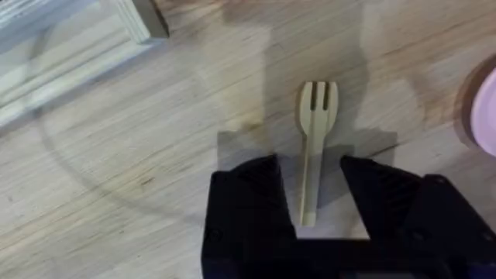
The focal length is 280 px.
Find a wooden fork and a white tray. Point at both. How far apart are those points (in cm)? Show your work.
Wooden fork: pixel (315, 139), depth ≈ 20.3 cm
White tray: pixel (70, 46), depth ≈ 16.9 cm
Gap in the image plane ≈ 16.5 cm
Depth gap = 20.3 - 16.9 = 3.4 cm
Distance = √(gap in the image plane² + depth gap²) = √(16.5² + 3.4²) = 16.8 cm
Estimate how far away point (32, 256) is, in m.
0.227
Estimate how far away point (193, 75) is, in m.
0.186
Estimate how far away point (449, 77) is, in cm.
19.3
